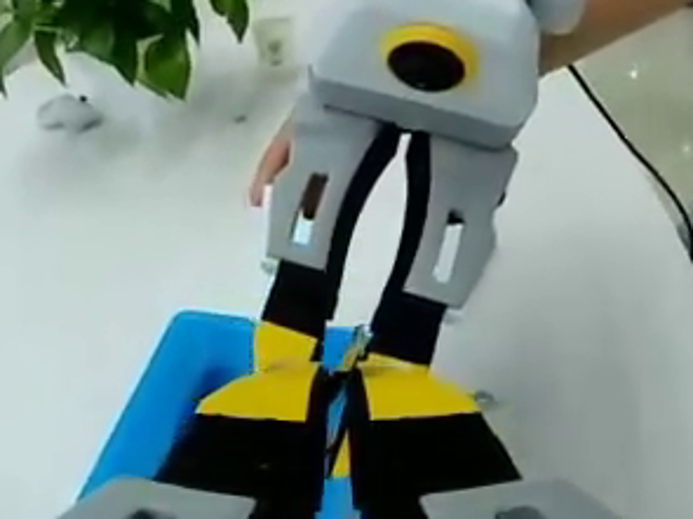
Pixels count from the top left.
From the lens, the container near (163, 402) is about 27.7 cm away.
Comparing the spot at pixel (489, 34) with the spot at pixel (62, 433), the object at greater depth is the spot at pixel (62, 433).
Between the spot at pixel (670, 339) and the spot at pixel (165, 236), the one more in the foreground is the spot at pixel (670, 339).
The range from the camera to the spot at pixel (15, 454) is 26.6 cm.
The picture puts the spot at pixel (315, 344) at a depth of 16.4 cm.
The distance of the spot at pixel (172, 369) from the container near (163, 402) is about 2.2 cm.
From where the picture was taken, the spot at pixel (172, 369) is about 28.8 cm away.
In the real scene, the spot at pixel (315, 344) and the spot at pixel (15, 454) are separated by 26.1 cm, point to point.
